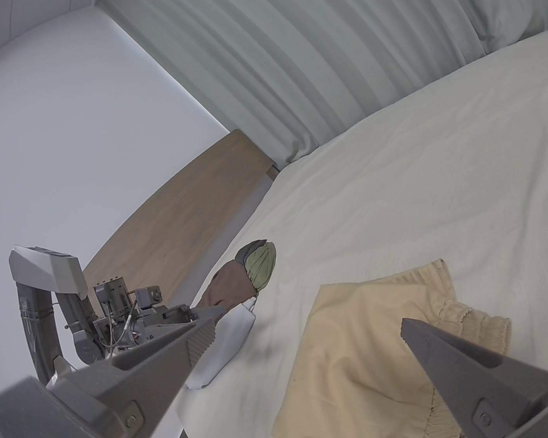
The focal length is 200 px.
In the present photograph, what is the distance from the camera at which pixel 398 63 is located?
71.6 centimetres

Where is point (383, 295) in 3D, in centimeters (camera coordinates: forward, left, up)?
(21.4, -13.2, -9.5)

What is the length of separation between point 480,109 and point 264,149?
1.285m

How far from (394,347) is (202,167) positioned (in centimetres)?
126.9

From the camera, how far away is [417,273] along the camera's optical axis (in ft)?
0.711

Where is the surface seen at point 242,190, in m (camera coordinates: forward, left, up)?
(1.318, 0.208, 0.187)

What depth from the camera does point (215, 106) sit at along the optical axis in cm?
134.2

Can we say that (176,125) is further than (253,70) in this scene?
Yes

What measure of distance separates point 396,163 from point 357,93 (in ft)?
2.464

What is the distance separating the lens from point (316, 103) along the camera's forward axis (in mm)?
1102

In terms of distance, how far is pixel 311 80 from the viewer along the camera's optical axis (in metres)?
0.983

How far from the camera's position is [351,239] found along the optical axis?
389mm

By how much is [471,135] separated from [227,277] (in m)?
0.765

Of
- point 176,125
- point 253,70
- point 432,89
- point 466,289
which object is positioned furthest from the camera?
point 176,125

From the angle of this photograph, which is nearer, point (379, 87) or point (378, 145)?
point (378, 145)

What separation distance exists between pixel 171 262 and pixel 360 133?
1.103m

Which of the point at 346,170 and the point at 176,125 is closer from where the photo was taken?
the point at 346,170

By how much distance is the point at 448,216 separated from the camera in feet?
0.774

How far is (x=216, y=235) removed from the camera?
3.691 ft

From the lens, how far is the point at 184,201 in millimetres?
1084

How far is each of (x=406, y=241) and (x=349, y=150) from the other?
62.3 cm

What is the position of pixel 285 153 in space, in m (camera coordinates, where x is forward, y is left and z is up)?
(1.397, -0.071, 0.463)

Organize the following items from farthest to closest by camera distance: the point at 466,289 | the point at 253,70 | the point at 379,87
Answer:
1. the point at 253,70
2. the point at 379,87
3. the point at 466,289
